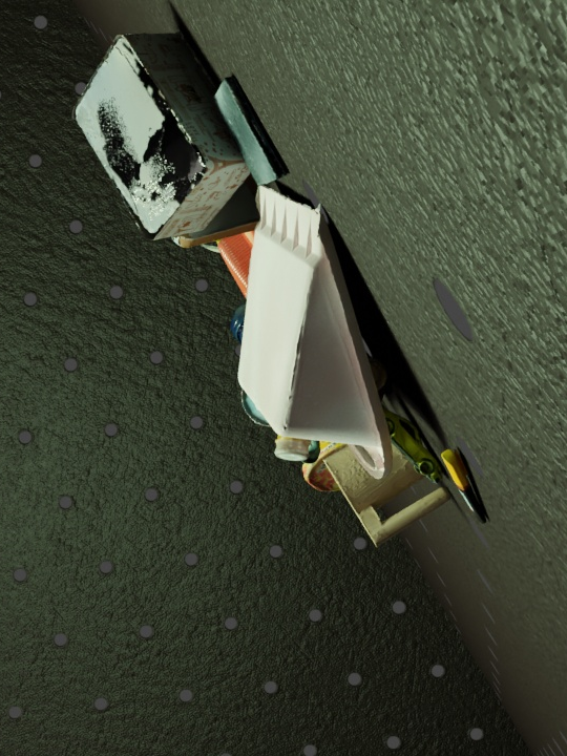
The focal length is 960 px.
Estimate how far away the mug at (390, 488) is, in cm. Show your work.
Edge pixels: (341, 447), (396, 534)
True span ≈ 12.0 cm
Span in pixels = √((396 - 341)² + (534 - 447)²) = 103 px
Distance = focal length · true span / span in pixels = 960 · 12.0 / 103 = 111.8 cm
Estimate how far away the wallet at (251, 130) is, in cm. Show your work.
Edge pixels: (219, 84), (276, 181)
True span ≈ 10.4 cm
Span in pixels = √((276 - 219)² + (181 - 84)²) = 113 px
Distance = focal length · true span / span in pixels = 960 · 10.4 / 113 = 88.4 cm
